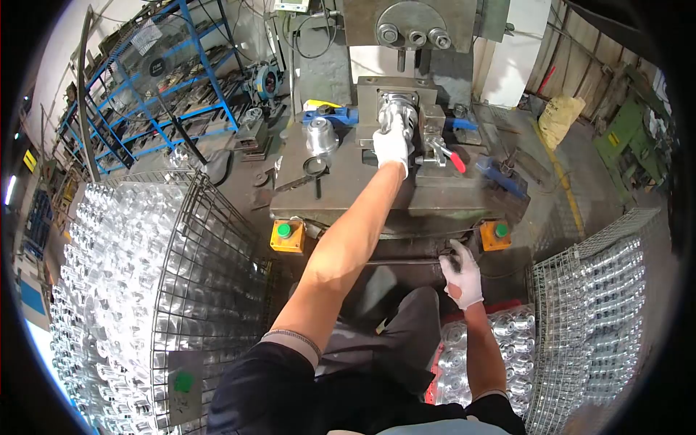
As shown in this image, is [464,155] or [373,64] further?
[373,64]

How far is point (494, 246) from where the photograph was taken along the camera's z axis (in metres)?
0.474

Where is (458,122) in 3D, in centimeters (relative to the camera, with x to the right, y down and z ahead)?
(32.6, -23.7, 55.9)

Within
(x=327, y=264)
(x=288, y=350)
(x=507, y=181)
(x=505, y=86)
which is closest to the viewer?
(x=288, y=350)

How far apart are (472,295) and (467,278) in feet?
0.129

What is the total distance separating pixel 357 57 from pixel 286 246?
5.861ft

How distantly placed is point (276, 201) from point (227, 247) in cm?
33.9

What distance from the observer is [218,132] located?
171.1cm

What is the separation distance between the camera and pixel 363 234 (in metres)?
0.347

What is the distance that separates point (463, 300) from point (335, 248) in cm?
26.4

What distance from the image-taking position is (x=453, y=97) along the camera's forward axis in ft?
2.056

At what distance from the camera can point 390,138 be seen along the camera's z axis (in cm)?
42.2

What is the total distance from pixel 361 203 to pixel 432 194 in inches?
8.80

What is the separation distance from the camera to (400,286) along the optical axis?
113.9 centimetres

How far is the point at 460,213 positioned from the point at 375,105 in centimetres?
34.4

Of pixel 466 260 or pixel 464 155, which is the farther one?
pixel 464 155

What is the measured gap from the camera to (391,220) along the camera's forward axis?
0.576m

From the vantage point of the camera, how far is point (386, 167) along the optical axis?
39.0cm

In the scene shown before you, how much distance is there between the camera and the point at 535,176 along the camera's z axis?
1.184 m

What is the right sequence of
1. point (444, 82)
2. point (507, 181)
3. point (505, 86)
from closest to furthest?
point (507, 181), point (444, 82), point (505, 86)

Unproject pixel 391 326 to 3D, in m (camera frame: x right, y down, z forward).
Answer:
(0.135, 0.362, 0.578)

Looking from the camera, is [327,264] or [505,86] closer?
[327,264]

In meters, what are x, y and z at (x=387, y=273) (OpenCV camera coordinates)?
(0.223, 0.379, 1.158)
